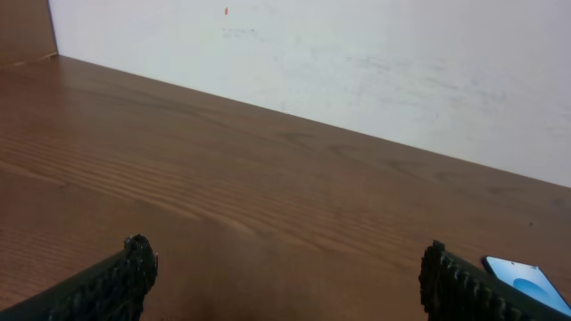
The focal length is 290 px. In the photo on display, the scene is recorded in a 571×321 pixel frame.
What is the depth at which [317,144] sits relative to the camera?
53.8cm

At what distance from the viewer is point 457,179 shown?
0.54m

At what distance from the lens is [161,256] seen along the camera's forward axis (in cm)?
27.5

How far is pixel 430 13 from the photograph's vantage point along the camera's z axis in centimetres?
49.9

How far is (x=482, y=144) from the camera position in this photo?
60.4 cm

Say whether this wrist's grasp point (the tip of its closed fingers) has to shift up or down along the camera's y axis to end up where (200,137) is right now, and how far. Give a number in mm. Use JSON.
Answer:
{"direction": "up", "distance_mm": 72}

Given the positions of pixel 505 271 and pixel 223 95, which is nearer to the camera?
pixel 505 271

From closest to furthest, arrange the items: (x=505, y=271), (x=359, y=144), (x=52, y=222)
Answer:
1. (x=52, y=222)
2. (x=505, y=271)
3. (x=359, y=144)

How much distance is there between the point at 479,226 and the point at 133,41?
0.71 metres

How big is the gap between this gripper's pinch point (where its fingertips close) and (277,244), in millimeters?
232

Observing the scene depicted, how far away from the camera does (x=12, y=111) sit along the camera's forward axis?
16.60 inches

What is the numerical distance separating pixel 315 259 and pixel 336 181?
16.1 cm

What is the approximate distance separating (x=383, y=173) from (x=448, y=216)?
0.392 ft

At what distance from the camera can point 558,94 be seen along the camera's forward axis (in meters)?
0.54

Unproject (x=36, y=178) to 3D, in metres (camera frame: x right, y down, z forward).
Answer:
(-0.282, 0.020, 0.322)

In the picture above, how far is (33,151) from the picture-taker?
35.8 centimetres

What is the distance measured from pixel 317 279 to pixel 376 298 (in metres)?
0.06

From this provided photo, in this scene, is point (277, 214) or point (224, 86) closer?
point (277, 214)

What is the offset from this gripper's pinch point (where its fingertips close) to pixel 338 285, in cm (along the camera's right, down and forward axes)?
(5.2, 9.2, 19.6)

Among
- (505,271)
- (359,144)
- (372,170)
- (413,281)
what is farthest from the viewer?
(359,144)

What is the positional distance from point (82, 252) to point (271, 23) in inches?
18.43

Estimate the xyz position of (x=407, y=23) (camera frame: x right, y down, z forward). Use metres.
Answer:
(0.213, -0.245, 0.511)

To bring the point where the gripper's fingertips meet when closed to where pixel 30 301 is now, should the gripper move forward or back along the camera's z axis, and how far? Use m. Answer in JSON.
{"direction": "back", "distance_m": 0.035}

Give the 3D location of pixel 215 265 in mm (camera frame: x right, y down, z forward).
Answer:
(-70, 101, 280)

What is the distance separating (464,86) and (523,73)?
10.0 cm

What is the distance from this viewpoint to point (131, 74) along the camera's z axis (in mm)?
620

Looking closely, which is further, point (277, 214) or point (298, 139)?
point (298, 139)
